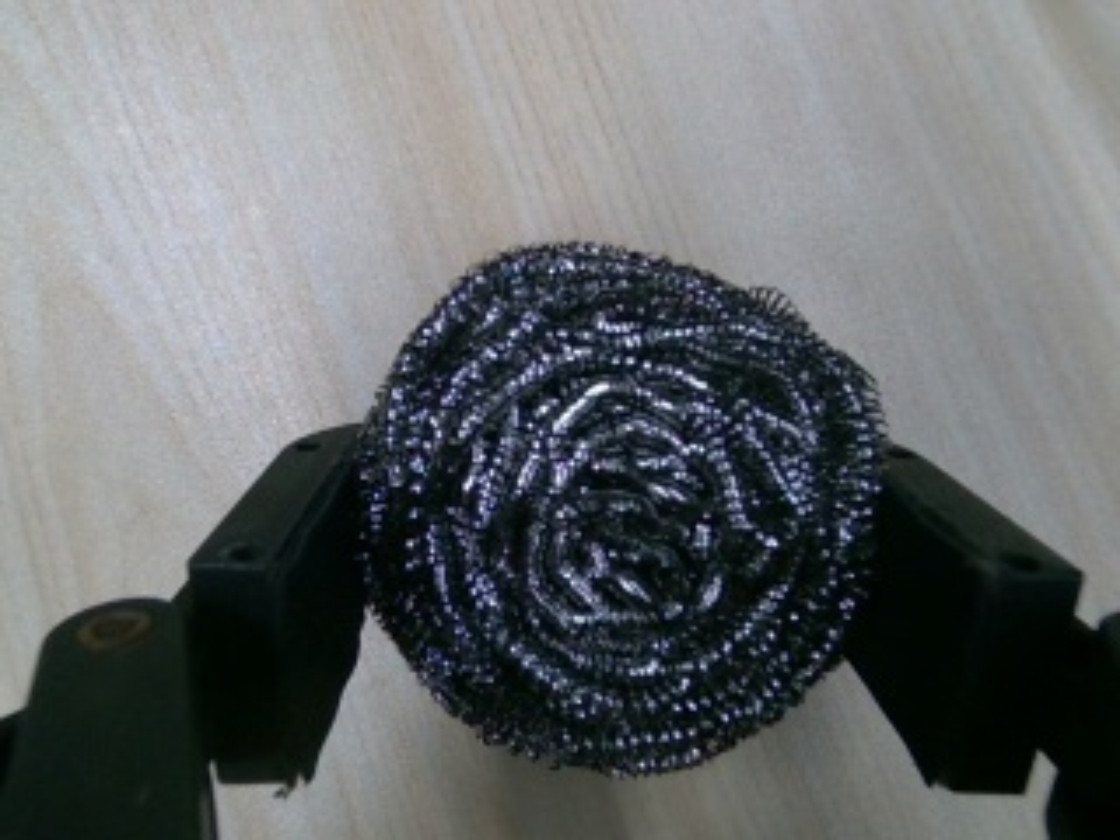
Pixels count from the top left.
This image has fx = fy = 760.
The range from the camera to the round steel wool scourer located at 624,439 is 0.06 m.
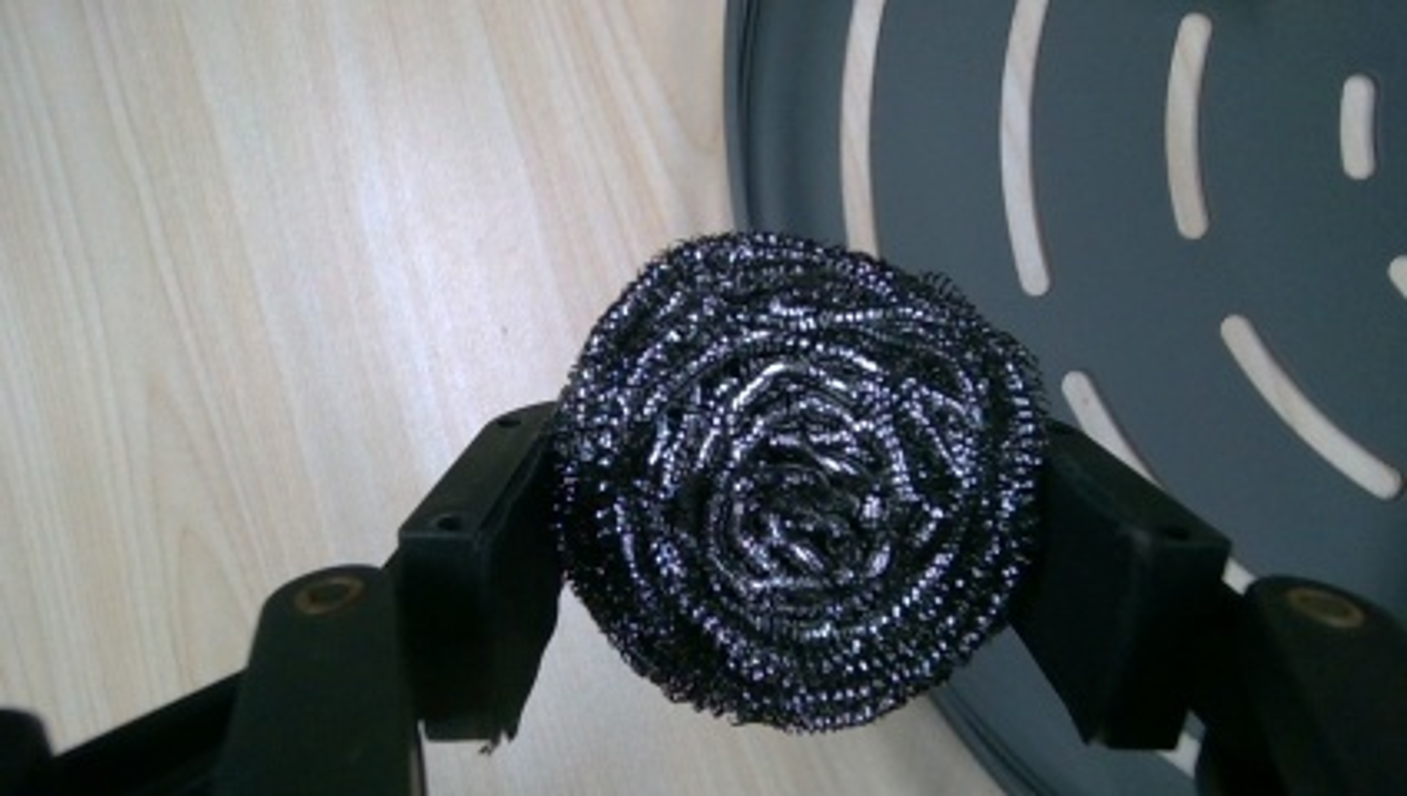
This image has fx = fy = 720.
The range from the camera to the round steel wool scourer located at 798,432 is 0.06 m.
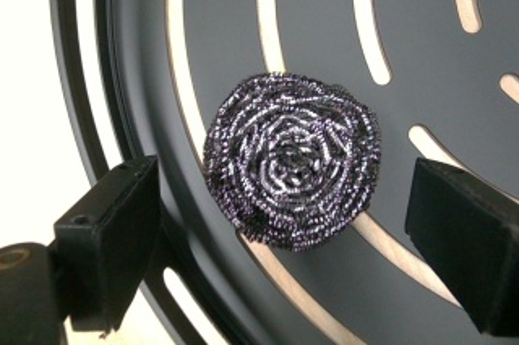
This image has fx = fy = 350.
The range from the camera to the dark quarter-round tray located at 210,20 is 0.15 m.
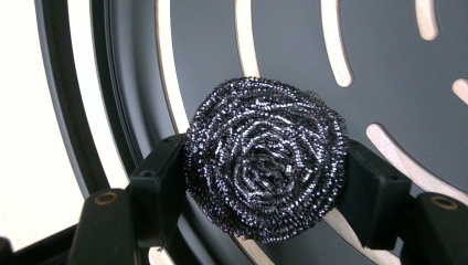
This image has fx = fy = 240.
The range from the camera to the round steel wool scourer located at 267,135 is 0.06 m.
